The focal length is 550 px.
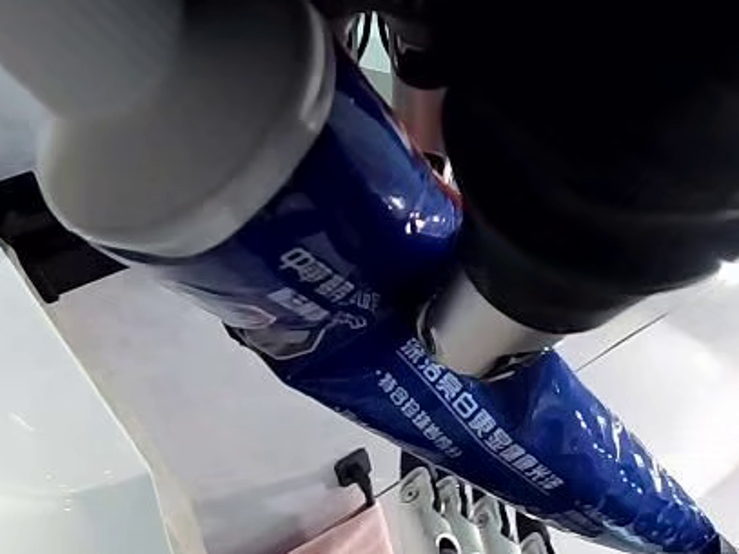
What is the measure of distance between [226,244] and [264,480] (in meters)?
0.776

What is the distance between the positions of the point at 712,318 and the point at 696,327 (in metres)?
0.060

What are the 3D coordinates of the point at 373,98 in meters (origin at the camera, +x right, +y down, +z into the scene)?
(0.001, -0.025, 0.076)

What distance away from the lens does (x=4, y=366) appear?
0.439 m

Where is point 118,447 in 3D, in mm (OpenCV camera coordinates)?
(-238, 163, 523)

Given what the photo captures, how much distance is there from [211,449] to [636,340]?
0.900 m

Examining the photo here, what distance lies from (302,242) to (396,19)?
0.031m

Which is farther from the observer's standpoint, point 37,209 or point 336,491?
point 336,491

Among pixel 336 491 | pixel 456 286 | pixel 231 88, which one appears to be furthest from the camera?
pixel 336 491

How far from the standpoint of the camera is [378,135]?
0.076 m

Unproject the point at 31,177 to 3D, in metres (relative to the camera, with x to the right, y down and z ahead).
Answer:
(-0.271, -0.080, 0.449)

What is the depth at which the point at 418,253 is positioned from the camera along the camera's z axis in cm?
8.5

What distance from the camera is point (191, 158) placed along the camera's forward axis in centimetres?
6.3

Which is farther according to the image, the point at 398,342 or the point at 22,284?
the point at 22,284

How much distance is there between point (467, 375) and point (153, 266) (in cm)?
5.6

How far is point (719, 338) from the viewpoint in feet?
4.306

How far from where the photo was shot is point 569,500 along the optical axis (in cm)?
12.0

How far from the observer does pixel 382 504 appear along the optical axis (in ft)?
2.839

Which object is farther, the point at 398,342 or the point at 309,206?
the point at 398,342

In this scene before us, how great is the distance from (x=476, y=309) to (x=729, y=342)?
5.101ft

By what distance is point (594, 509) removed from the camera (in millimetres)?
122

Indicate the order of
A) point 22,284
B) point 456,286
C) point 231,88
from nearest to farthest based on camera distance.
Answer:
point 231,88 < point 456,286 < point 22,284

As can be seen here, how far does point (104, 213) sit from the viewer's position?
66mm
